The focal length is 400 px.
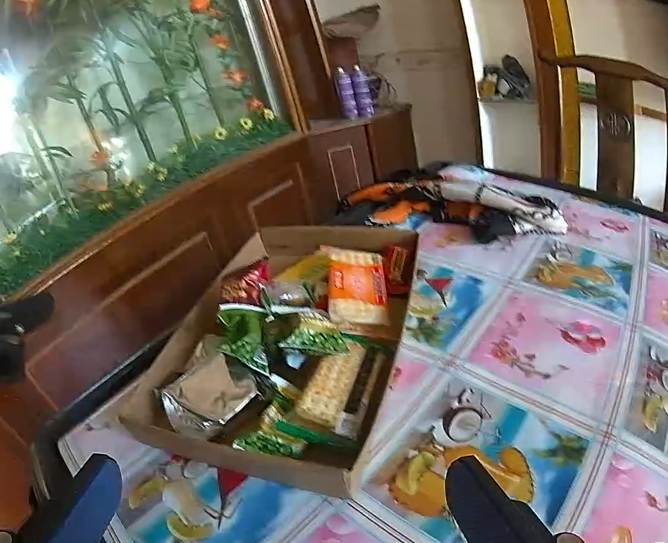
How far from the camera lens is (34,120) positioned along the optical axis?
76.6 centimetres

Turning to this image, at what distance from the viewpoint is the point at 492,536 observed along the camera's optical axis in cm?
7.1

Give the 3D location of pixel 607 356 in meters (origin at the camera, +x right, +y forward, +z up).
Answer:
(0.252, 0.290, -0.062)

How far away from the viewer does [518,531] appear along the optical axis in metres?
0.06

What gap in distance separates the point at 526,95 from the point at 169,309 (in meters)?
1.49

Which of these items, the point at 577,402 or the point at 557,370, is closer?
the point at 577,402

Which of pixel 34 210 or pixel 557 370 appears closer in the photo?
pixel 557 370

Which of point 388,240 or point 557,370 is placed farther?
point 388,240

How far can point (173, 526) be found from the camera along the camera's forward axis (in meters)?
0.22

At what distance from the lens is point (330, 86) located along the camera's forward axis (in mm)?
1562

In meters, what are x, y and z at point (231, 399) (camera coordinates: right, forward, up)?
(-0.079, 0.288, -0.099)

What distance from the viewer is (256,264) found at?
0.38 m

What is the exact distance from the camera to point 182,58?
1.10m

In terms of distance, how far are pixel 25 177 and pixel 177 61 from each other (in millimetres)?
608

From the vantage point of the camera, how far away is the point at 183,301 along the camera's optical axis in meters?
1.15

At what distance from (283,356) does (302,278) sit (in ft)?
0.40

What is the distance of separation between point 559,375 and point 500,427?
0.08 meters
